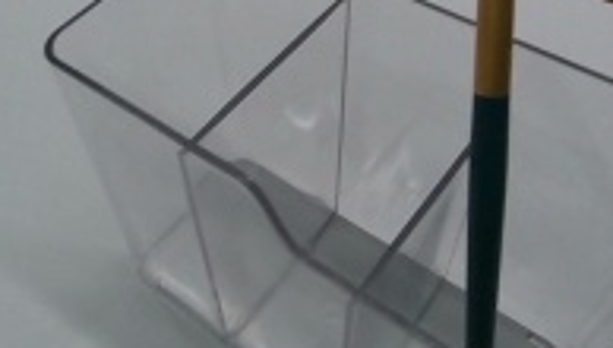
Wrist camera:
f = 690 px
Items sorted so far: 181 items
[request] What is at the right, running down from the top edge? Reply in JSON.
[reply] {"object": "two-tone stick or handle"}
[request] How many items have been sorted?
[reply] 181 items
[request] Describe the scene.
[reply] A clear plastic container with dividers sits on a plain, pale grey surface. A slim upright stick or handle, golden brown above and dark green below, is seen at the right. The picture is slightly blurry.
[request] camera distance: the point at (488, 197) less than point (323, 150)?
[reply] yes
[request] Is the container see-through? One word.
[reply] Yes
